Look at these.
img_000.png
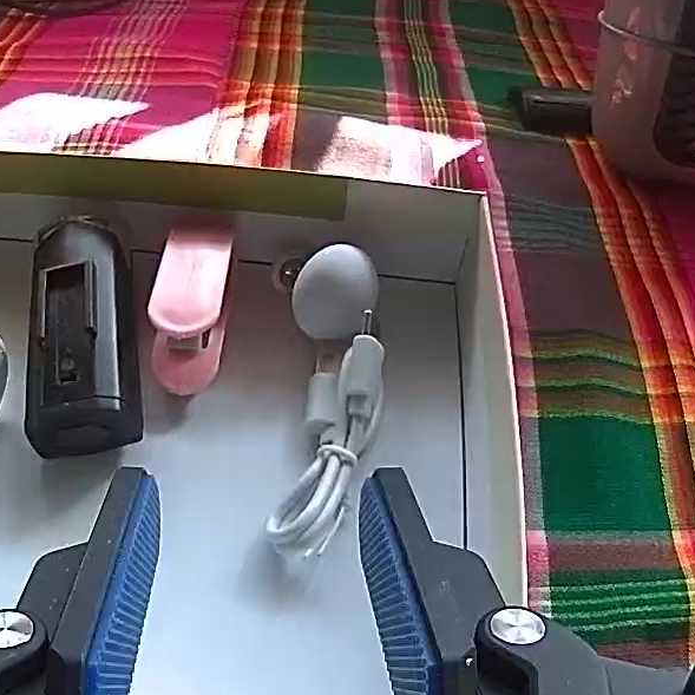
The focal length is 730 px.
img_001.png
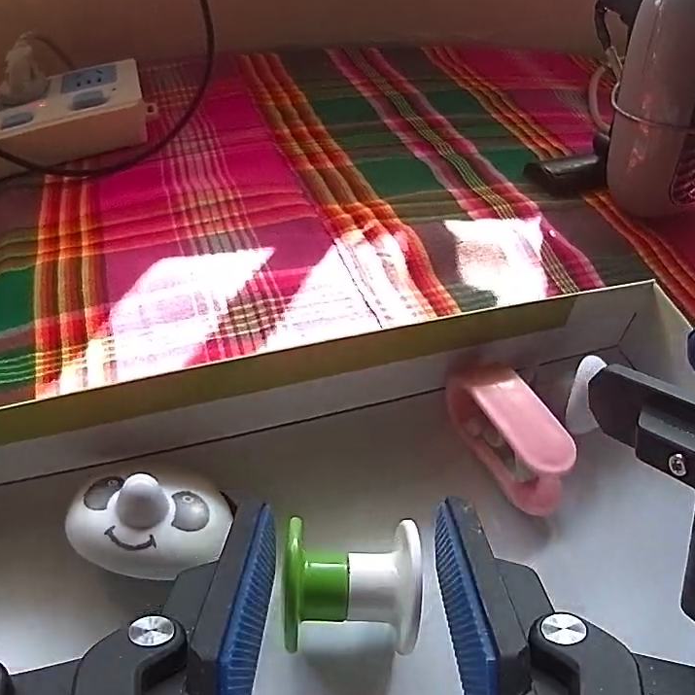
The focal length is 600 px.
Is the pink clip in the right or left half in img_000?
left
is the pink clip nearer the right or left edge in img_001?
right
